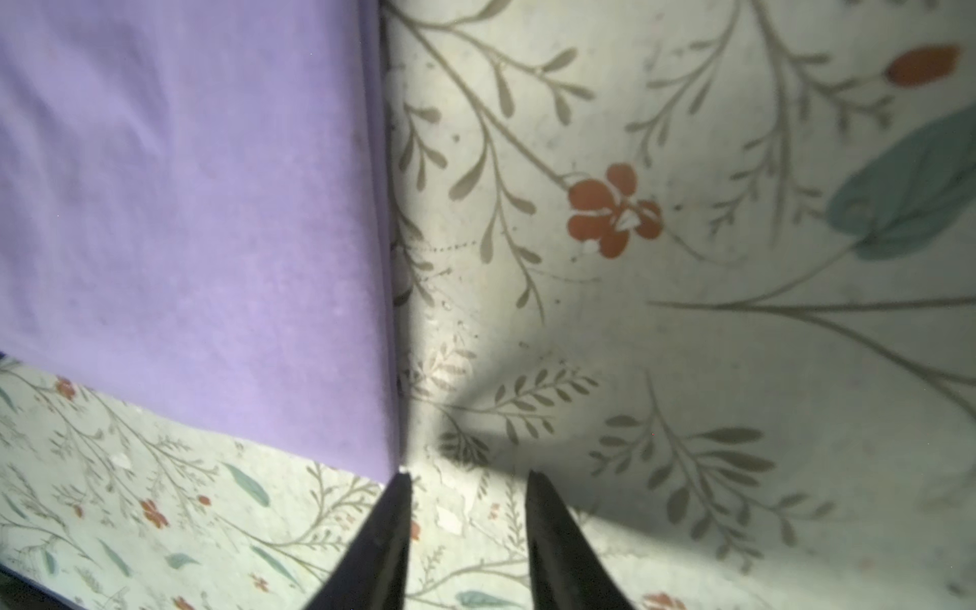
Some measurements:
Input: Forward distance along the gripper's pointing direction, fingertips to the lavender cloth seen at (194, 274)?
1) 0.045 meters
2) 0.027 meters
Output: 2)
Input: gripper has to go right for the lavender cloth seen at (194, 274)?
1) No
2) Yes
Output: 1)
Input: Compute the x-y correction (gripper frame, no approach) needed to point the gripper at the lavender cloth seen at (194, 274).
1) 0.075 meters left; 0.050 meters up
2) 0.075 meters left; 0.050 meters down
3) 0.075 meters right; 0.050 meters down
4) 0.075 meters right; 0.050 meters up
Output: 1)
